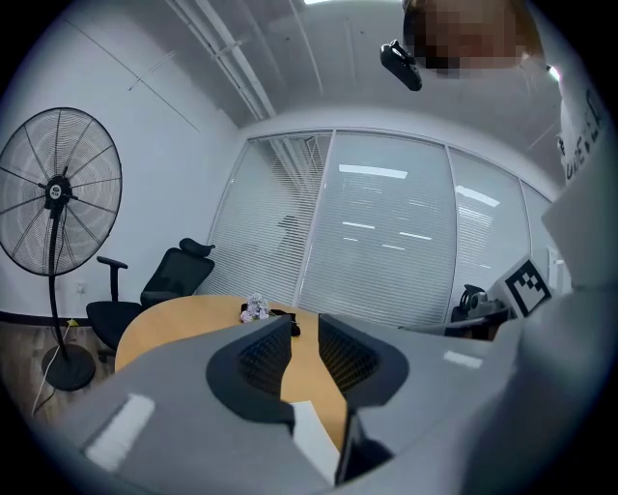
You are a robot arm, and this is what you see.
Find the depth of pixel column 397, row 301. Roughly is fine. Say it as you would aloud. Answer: Eighty-five centimetres
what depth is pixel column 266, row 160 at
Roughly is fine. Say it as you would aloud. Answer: One hundred forty-two centimetres
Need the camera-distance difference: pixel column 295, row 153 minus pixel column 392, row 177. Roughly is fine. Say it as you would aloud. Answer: Thirty-one centimetres
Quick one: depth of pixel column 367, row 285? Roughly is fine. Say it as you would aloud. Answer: Ninety-three centimetres
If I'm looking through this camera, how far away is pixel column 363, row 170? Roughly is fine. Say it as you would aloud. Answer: One hundred nine centimetres
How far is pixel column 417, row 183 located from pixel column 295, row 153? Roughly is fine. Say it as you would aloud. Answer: One hundred fifteen centimetres
